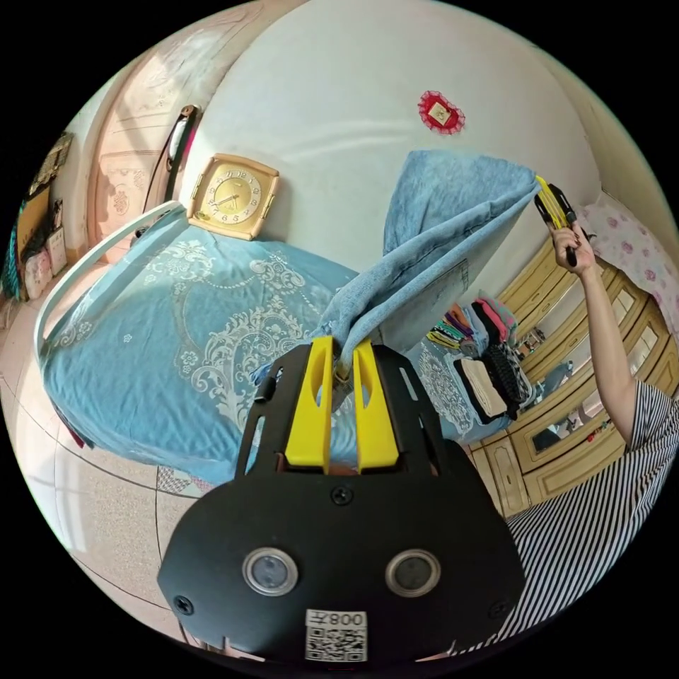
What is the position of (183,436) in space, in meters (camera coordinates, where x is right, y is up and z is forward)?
(-0.353, -0.202, 0.328)

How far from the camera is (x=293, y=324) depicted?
0.73 metres

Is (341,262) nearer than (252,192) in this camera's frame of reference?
No

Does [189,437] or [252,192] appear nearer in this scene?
[189,437]

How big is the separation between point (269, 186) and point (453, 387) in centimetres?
149.0

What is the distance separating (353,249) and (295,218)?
438 millimetres

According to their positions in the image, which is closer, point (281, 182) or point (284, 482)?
point (284, 482)

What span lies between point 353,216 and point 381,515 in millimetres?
1328

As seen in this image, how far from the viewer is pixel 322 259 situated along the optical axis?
1223mm

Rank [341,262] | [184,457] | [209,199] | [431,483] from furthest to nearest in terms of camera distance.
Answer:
[341,262], [209,199], [184,457], [431,483]

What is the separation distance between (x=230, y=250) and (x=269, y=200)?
345 mm

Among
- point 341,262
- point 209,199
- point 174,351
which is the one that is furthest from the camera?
point 341,262

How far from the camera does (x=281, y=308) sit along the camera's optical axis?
75.9cm

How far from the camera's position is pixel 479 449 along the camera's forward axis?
155.7 centimetres

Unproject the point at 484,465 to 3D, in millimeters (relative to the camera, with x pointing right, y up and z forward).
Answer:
(1430, -1196, 1449)

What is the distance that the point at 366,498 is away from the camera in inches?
1.81

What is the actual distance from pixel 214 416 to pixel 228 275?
0.58m

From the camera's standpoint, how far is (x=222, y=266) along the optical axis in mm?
724

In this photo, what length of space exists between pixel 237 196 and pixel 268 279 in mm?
557

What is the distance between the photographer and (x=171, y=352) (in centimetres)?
41.5

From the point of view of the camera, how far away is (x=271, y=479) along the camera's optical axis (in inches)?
1.96

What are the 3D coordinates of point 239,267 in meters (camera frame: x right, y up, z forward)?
(-0.454, 0.344, 0.772)

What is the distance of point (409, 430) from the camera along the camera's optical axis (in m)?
0.07
